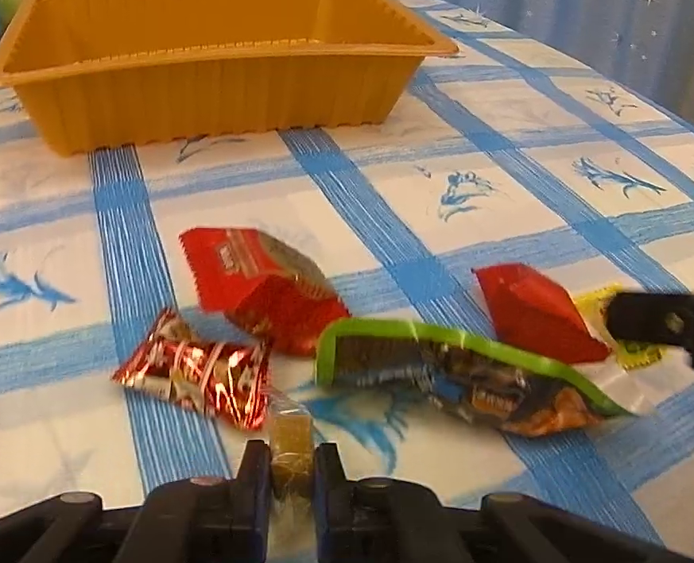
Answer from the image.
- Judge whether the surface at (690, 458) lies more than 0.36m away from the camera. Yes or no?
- No.
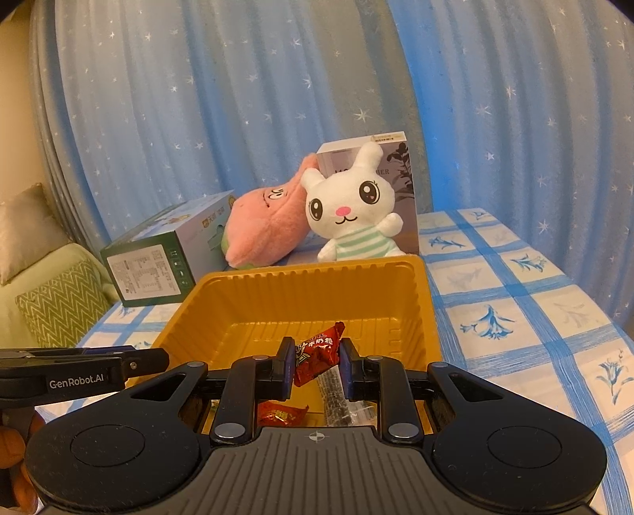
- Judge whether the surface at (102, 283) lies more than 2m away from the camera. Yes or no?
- No.
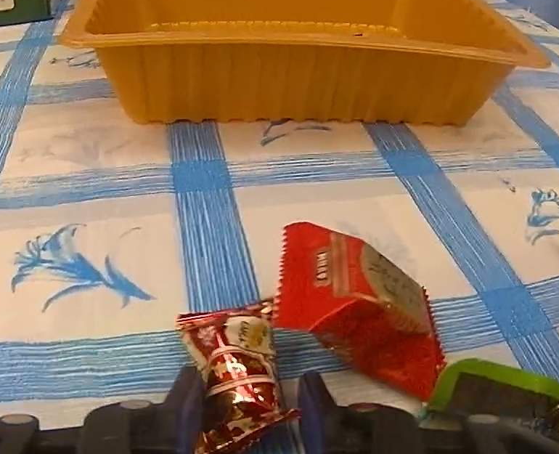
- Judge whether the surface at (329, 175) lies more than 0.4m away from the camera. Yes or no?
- No.
